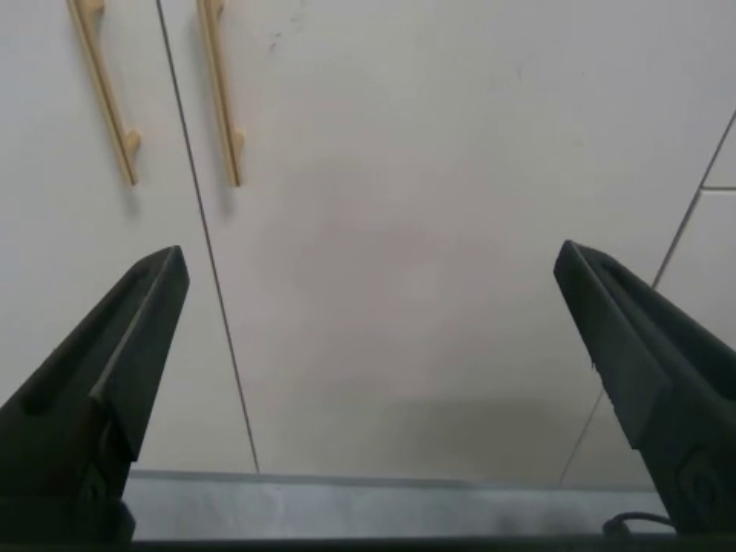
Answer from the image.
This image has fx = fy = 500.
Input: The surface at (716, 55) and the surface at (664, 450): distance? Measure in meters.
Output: roughly 0.35 m
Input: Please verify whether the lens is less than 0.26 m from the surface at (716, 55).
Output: No
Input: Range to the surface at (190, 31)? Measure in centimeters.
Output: 32 cm or so.
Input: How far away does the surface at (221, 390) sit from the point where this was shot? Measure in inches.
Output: I'd say 23 in.
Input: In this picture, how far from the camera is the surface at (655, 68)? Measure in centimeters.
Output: 34 cm, roughly.
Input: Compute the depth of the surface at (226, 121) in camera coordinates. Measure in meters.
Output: The camera is 0.35 m from the surface at (226, 121).
